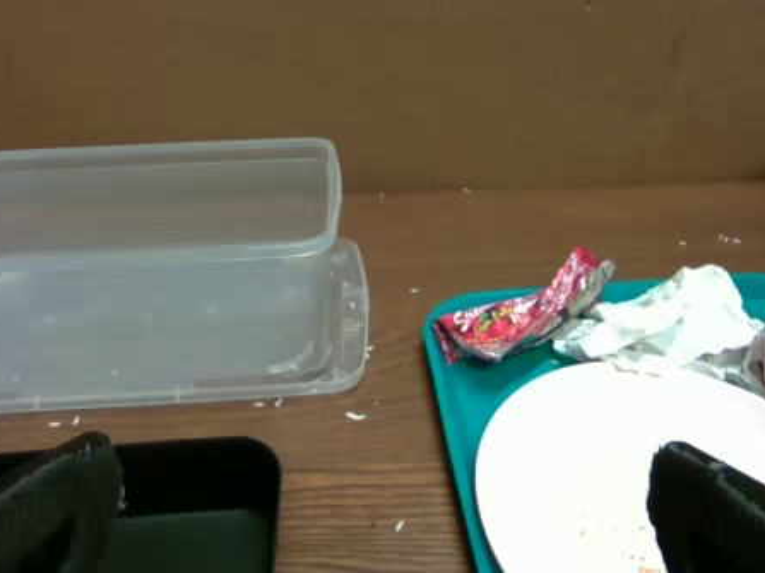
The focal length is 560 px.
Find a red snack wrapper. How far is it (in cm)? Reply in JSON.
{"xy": [485, 332], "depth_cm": 36.5}
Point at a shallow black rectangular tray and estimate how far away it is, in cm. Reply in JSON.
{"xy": [197, 524], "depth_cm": 26.6}
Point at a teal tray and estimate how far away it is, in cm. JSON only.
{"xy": [474, 385], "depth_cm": 34.6}
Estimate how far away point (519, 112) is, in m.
0.58
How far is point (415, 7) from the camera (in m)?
0.52
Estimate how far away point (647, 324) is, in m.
0.34
